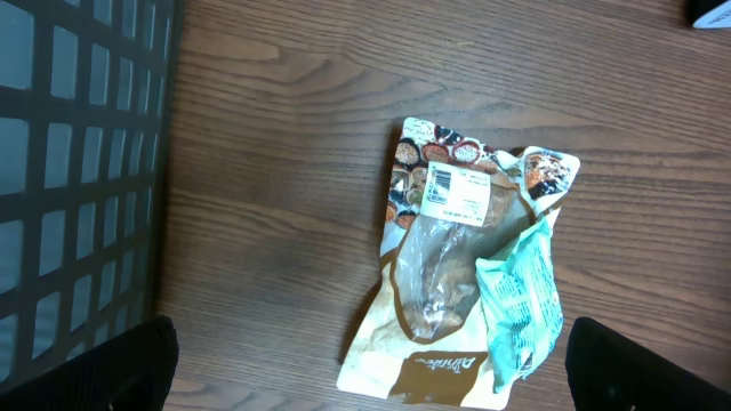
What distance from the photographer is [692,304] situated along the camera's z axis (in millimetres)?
328

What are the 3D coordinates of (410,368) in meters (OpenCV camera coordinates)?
(0.035, 0.131, 0.301)

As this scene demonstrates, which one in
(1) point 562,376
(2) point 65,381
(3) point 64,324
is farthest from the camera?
(3) point 64,324

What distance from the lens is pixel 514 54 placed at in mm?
291

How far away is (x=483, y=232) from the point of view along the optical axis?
285 millimetres

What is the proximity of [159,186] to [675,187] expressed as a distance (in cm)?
42.3

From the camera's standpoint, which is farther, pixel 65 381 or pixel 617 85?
pixel 617 85

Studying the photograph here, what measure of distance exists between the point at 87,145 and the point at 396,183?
0.613 feet

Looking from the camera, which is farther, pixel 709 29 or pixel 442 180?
pixel 709 29

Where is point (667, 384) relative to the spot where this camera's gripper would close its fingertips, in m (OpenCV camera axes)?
(0.053, -0.003, -0.031)

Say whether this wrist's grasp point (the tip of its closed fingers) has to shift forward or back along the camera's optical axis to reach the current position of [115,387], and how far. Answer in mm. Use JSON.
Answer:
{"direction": "back", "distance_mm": 23}

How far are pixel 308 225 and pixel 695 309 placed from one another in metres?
0.350

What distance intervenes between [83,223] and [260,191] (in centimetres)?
13.0

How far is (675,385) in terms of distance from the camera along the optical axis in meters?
0.063

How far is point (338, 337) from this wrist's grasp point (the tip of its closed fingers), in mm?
236

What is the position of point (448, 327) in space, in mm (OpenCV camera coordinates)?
(63, 94, 291)

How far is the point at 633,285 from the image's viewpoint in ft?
1.060

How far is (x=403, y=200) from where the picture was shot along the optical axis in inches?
10.87

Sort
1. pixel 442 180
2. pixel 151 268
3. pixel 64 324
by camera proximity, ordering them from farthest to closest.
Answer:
pixel 151 268
pixel 442 180
pixel 64 324

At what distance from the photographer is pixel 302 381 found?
321 mm

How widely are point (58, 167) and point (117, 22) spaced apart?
3.24 inches

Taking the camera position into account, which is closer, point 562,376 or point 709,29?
point 562,376

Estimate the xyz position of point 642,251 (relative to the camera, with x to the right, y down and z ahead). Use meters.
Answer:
(0.239, 0.039, 0.319)

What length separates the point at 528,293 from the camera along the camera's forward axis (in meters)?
0.274

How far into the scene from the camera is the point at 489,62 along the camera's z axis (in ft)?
0.956

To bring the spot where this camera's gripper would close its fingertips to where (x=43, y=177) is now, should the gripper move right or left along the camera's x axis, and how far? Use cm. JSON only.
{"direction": "left", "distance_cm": 12.9}

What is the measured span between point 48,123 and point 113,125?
0.172 feet
